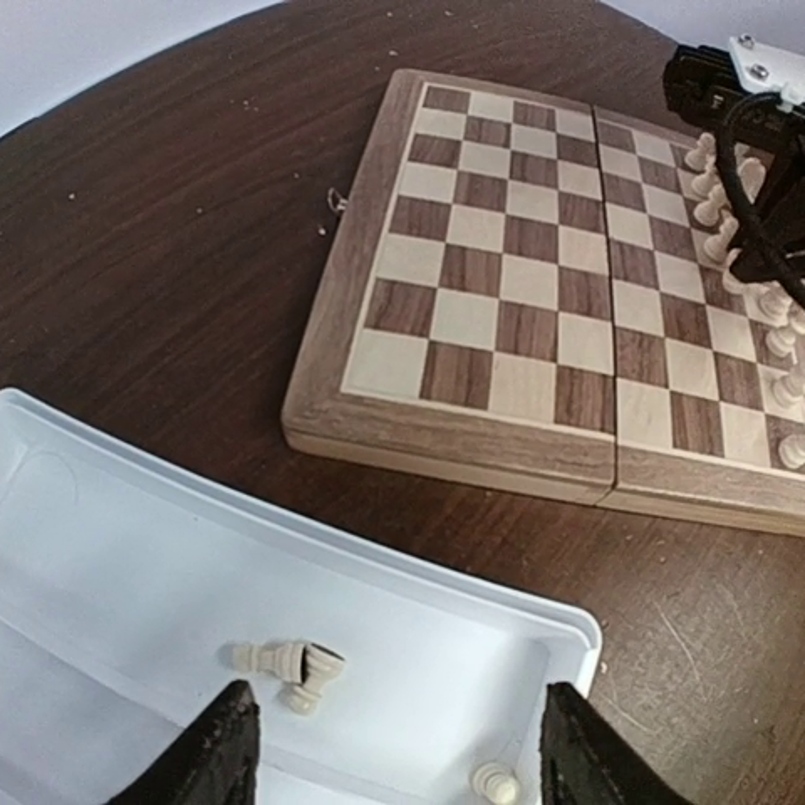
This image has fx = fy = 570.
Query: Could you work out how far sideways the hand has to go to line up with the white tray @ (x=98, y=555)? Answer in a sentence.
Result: The off-center distance of the white tray @ (x=98, y=555) from the gripper centerline is 0.133 meters to the left.
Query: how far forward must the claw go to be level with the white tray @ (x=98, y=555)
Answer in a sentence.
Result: Looking down the gripper's axis, the fingertips are behind the white tray @ (x=98, y=555) by 0.111 meters.
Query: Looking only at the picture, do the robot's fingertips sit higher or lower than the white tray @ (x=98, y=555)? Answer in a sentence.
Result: The robot's fingertips are lower in the picture.
